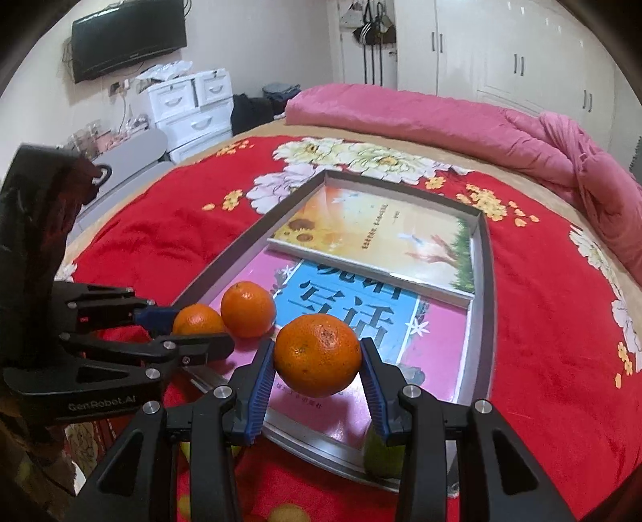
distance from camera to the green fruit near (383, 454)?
0.090m
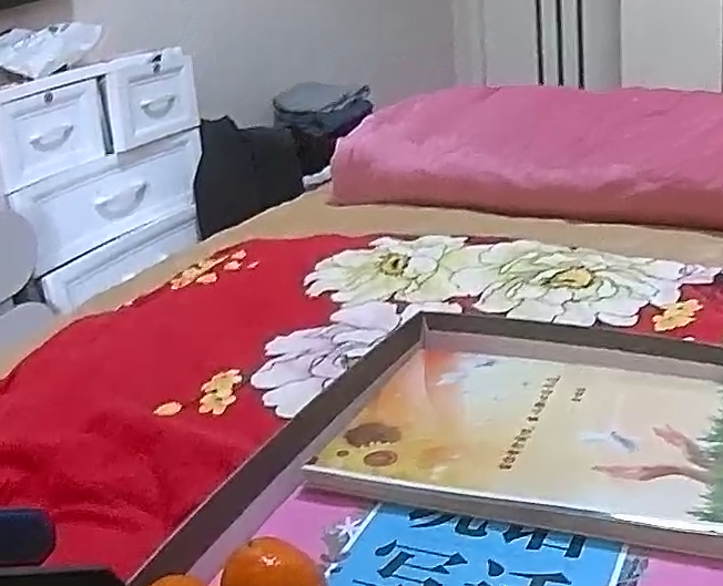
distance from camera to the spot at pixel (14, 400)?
0.479m
